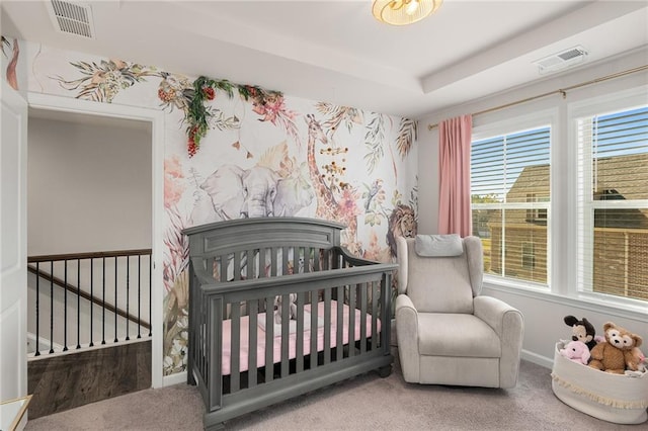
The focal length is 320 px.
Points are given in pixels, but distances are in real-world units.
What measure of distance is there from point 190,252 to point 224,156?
81cm

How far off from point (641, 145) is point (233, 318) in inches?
115

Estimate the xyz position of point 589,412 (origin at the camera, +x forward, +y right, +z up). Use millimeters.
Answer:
(1973, 1631, -1209)

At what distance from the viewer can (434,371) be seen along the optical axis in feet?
7.27

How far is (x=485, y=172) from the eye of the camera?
3.15m

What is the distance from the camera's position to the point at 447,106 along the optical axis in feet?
10.8

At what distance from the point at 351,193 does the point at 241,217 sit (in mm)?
1169

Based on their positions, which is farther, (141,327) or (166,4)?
(141,327)

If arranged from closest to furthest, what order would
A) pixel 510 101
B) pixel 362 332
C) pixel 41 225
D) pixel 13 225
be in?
pixel 13 225, pixel 362 332, pixel 510 101, pixel 41 225

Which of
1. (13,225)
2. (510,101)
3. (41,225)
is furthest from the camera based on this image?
(41,225)

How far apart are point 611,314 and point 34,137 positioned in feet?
18.5

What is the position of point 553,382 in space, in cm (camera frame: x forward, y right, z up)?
(221, 158, -115)

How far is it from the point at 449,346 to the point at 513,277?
1215 mm

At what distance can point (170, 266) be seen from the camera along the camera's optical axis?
238 cm

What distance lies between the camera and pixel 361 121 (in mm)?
3332

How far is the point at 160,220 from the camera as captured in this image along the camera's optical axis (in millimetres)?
2332

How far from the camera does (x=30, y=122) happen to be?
3.55m

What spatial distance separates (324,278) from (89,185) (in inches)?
132

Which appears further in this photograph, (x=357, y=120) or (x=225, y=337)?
(x=357, y=120)

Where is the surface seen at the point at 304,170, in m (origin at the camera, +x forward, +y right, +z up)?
(2.98, -0.18, 0.42)

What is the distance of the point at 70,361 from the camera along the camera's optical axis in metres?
2.71

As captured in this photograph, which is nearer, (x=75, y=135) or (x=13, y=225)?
(x=13, y=225)

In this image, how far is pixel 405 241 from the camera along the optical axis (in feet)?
9.59
